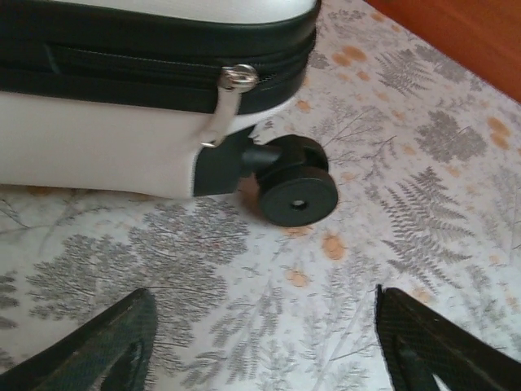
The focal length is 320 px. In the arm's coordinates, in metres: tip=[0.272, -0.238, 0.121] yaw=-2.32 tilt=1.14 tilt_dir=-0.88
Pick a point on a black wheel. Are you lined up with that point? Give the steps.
Black wheel: at (297, 195)
Spot straight below the gripper: (211, 369)
Error right in the picture ≈ 0.040 m
Error up in the picture ≈ 0.096 m
Picture right, in the arm's axes = (cos(yaw), sin(yaw)) = (cos(-2.32), sin(-2.32)) = (-0.681, -0.732)
Picture up, in the arm's axes = (-sin(yaw), cos(yaw)) = (0.732, -0.681)
Move = error right * picture right + error up * picture up = 0.040 * (-0.681, -0.732) + 0.096 * (0.732, -0.681) = (0.043, -0.095) m
Target = tip + move = (0.272, -0.238) + (0.043, -0.095) = (0.315, -0.333) m
Length of the move = sqrt(0.043^2 + (-0.095)^2) = 0.104 m
Lined up (within 0.02 m)? 0.104 >= 0.02, so no
